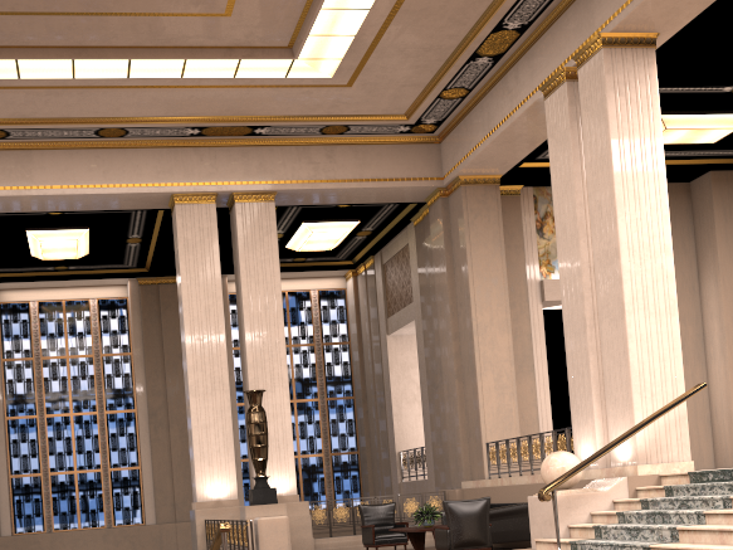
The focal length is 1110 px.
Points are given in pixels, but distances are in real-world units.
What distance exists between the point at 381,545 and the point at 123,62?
8228mm

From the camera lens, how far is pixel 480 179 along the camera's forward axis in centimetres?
1993

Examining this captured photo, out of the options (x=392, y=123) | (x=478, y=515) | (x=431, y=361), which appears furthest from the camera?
(x=431, y=361)

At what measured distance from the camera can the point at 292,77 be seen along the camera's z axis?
17330 mm

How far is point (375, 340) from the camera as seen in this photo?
2552 centimetres

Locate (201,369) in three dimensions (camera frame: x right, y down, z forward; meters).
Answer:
(-2.80, 1.58, 18.74)

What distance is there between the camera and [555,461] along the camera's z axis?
43.8 ft

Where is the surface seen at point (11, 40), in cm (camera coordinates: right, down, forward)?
(-478, -312, 1540)

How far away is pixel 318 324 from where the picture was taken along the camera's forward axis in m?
27.0

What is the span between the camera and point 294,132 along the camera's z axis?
19.5 m

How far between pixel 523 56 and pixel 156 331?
11.9 meters

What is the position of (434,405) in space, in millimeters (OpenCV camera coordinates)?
(1319, 2517, 21454)

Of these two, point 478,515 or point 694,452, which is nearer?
point 478,515

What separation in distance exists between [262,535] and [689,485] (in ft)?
16.4

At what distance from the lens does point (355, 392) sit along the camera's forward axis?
2684cm

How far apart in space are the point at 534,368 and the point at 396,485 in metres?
5.40

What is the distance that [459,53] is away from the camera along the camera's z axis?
16.9 meters

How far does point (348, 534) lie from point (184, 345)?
8308 mm

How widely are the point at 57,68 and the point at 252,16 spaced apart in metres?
2.94

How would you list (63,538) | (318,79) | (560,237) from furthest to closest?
(63,538) → (318,79) → (560,237)

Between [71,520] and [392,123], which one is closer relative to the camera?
[392,123]

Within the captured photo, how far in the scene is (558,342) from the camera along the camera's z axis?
28.5m

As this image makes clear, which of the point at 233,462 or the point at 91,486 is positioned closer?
the point at 233,462
